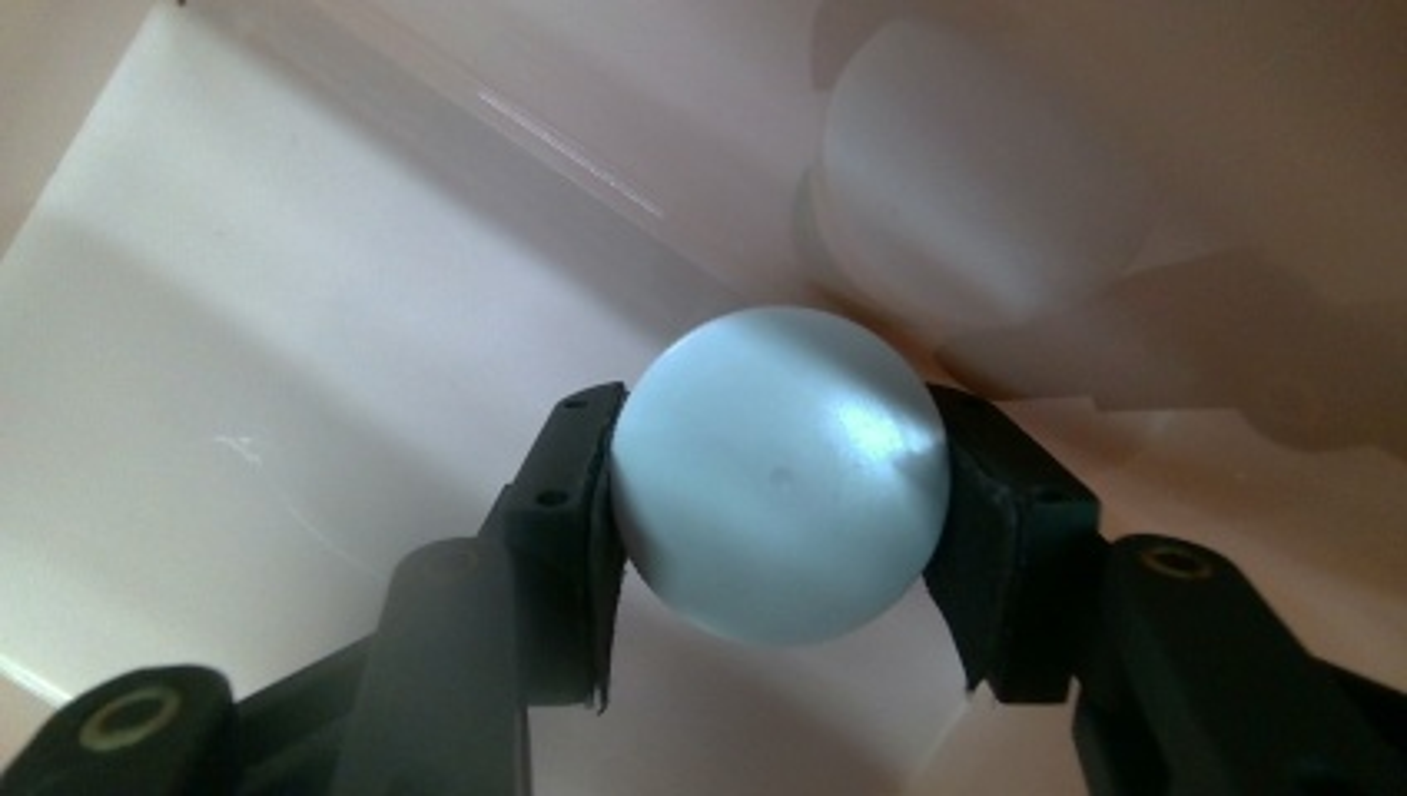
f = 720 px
Prompt: I'm about to grab the ball seen at 778,446. How wide is it in cm? Leave out the unit.
Response: 4.0

